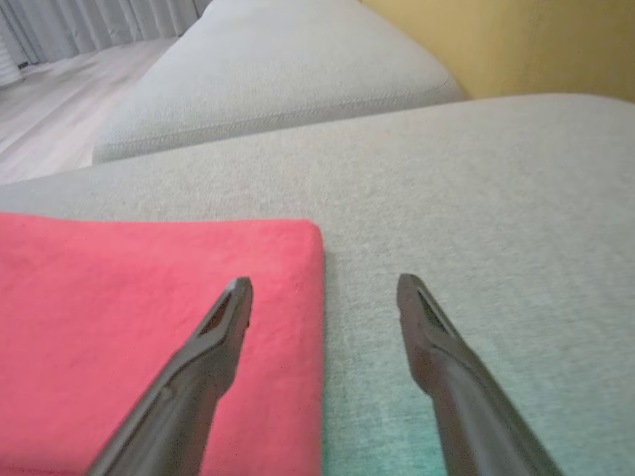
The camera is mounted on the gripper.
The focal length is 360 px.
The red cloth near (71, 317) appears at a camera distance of 0.139 m.
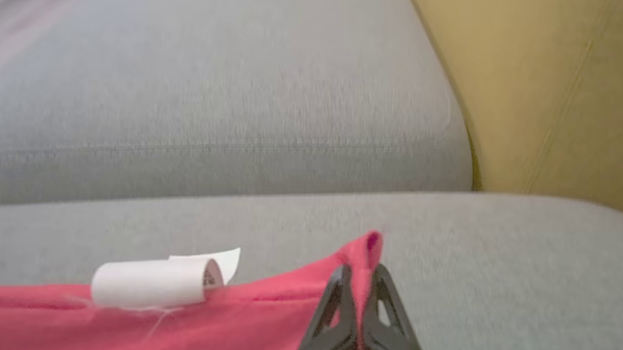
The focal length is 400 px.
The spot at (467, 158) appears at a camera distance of 0.414 m.
